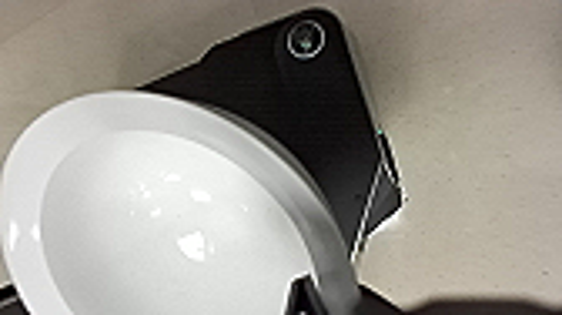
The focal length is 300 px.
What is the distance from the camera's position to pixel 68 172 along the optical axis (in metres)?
0.159

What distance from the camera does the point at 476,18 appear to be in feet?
2.068

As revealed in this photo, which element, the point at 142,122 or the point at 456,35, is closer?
the point at 142,122

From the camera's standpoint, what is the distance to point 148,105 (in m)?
0.155

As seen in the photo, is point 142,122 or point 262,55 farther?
point 262,55

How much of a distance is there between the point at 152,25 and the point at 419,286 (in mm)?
956

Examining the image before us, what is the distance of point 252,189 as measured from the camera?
171mm

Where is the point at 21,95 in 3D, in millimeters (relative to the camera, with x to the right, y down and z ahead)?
(-850, -204, 991)

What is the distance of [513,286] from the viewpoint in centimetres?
62.5

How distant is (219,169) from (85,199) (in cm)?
7.5

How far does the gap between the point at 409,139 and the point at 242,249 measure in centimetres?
59.3

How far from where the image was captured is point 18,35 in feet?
3.293

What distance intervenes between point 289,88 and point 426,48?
401 mm

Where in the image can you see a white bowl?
(168, 209)

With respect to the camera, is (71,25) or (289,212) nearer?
(289,212)

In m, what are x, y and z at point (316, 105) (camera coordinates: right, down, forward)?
(0.049, -0.072, 0.418)

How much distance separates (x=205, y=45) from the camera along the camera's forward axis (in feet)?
2.635

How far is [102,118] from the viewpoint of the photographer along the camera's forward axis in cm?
15.5
